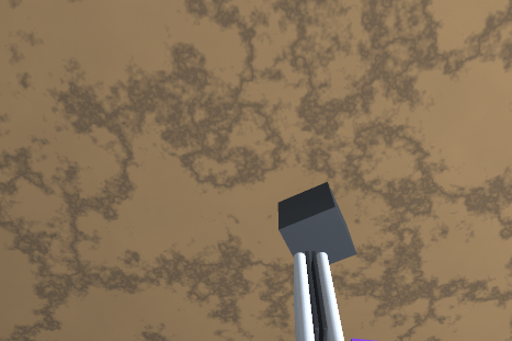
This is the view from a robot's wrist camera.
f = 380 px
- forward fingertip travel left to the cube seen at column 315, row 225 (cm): 9.7
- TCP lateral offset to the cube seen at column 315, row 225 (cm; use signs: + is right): 1.2
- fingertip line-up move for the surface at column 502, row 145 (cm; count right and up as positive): (14.2, 0.3)
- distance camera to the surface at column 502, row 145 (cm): 25.8
